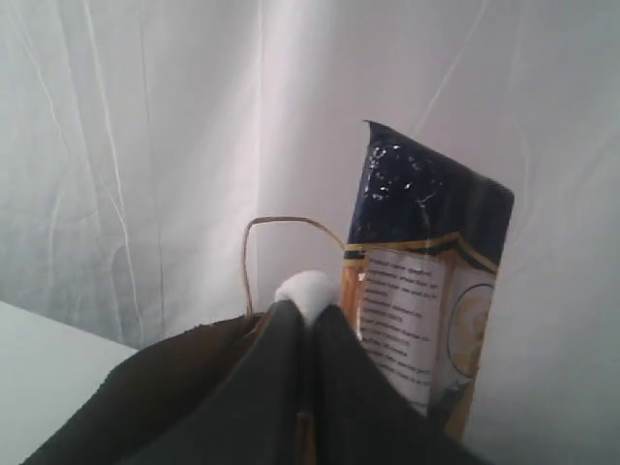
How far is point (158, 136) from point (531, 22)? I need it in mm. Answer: roughly 424 mm
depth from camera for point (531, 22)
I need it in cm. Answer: roughly 37.4 cm
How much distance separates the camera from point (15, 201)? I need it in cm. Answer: roughly 75.4 cm
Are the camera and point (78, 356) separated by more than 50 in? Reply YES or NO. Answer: NO
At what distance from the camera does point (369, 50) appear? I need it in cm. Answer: roughly 44.0 cm
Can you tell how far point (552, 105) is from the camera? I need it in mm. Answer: roughly 395 mm
